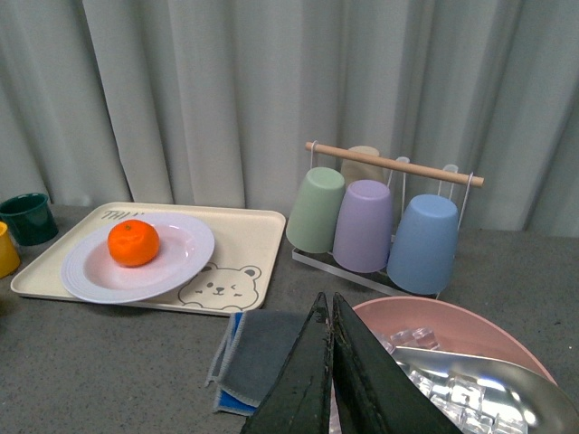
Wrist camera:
Before I do anything, I need to know how wide the orange is. (Unit: inches) Leave out the unit.
=> 3
Check which of the orange and the pink bowl is farther from the camera.
=> orange
